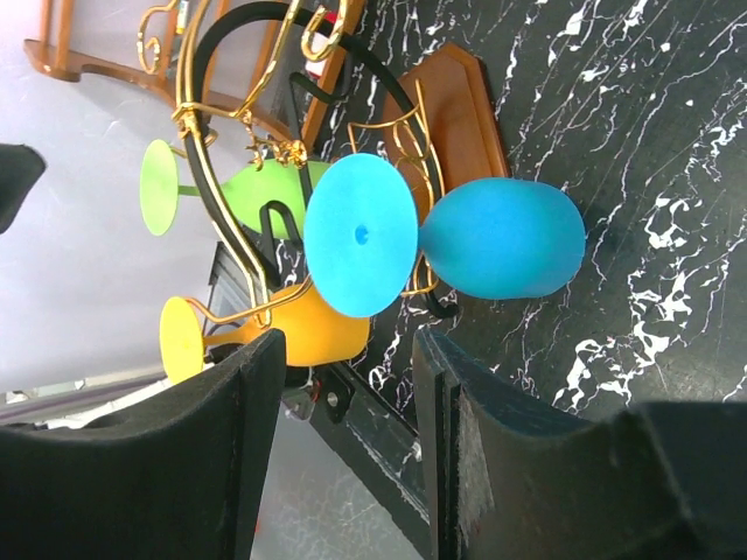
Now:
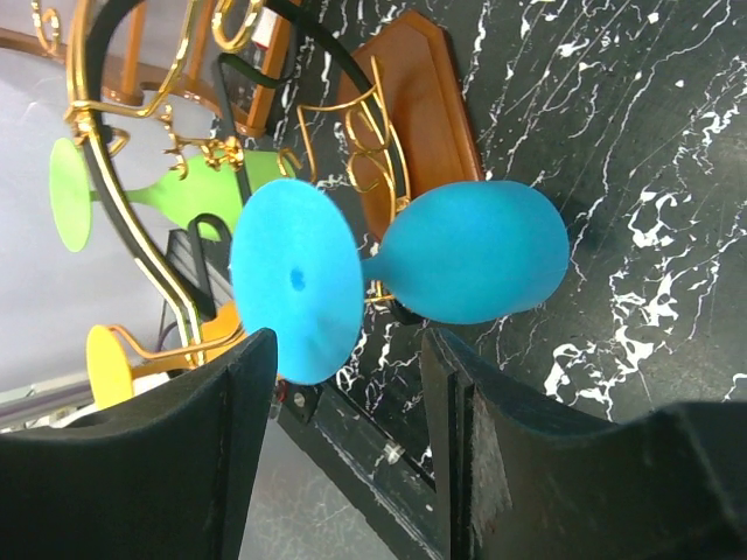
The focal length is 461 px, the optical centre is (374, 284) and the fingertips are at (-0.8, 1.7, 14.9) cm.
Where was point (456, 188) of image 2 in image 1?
[490, 181]
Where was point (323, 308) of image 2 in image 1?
[381, 260]
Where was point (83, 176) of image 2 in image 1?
[173, 170]
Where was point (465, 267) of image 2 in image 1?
[497, 243]
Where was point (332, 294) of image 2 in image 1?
[389, 249]
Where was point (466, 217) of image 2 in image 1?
[497, 203]
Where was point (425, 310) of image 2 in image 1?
[459, 283]
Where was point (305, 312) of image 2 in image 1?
[365, 262]
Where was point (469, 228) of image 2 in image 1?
[501, 210]
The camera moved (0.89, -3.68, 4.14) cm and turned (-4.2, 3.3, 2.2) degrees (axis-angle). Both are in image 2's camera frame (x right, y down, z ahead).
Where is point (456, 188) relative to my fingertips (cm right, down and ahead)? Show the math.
In image 1: (490, 181)
Lens distortion: small
Corrected for the turn = (490, 181) rotated by (4.2, -3.3, -2.2) degrees = (459, 142)
Disparity in y = 142 − 188 = -46 px
Pixels from centre = 142 − 284 = -142 px
Depth = (focal length × move down − pixels from centre × move ahead) / disparity = (461 × (-3.68) − (-142) × 4.14) / (-46) = (-1696.48 − (-587.88)) / (-46) = -1108.6 / (-46) = 24.1 cm
Right of the camera = (x − centre x) × depth / focal length = (456 − 374) × 24.1 / 461 = 4.3 cm
Down from the camera = (y − centre y) × depth / focal length = (188 − 284) × 24.1 / 461 = -5.0 cm
Offset = (right, down, depth) − fingertips = (4.3, -5.0, 24.1) − (-0.8, 1.7, 14.9) = (5.1, -6.7, 9.2) cm
Would closing now pinch that exact spot? no
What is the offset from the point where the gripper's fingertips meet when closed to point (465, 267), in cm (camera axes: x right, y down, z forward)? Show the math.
In image 1: (497, 243)
Lens distortion: small
Corrected for the turn = (497, 243) rotated by (4.2, -3.3, -2.2) degrees = (468, 205)
Disparity in y = 205 − 267 = -62 px
Pixels from centre = 205 − 284 = -79 px
Depth = (focal length × move down − pixels from centre × move ahead) / disparity = (461 × (-3.68) − (-79) × 4.14) / (-62) = (-1696.48 − (-327.06)) / (-62) = -1369.42 / (-62) = 22.1 cm
Right of the camera = (x − centre x) × depth / focal length = (465 − 374) × 22.1 / 461 = 4.4 cm
Down from the camera = (y − centre y) × depth / focal length = (267 − 284) × 22.1 / 461 = -0.8 cm
Offset = (right, down, depth) − fingertips = (4.4, -0.8, 22.1) − (-0.8, 1.7, 14.9) = (5.2, -2.5, 7.2) cm
Would closing now pinch that exact spot? no
